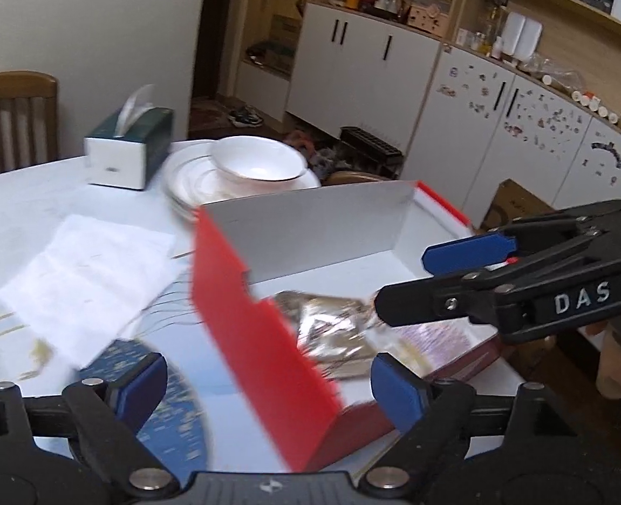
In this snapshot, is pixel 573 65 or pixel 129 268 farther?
pixel 573 65

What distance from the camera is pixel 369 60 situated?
209.4 cm

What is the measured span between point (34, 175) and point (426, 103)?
6.167ft

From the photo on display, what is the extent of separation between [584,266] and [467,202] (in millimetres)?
1957

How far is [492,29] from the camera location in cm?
176.9

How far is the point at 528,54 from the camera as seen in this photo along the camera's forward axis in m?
1.665

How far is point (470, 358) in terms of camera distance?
0.928ft

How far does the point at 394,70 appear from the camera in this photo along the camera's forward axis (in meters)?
2.003

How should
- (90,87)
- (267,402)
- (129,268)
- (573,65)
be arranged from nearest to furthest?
(267,402) → (129,268) → (90,87) → (573,65)

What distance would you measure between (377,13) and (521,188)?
135.2cm

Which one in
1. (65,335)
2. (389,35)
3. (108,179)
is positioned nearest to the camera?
(65,335)

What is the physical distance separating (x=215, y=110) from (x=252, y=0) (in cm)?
93.4

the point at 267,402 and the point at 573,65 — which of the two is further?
the point at 573,65

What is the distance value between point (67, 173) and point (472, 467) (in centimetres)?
61.2

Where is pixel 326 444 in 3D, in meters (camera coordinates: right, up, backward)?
(0.012, -0.118, -0.232)

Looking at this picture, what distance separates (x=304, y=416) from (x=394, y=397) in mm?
133

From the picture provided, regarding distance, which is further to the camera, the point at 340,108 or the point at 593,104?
the point at 340,108

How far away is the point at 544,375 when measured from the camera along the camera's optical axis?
151.0 centimetres

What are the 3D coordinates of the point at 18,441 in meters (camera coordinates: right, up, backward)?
(-0.056, -0.037, -0.057)

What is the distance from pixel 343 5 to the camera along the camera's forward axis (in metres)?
2.250

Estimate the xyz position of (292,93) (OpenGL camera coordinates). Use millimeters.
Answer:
(-108, 1075, -2601)

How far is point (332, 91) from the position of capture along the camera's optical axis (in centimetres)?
233.9

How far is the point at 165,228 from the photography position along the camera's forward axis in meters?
0.465
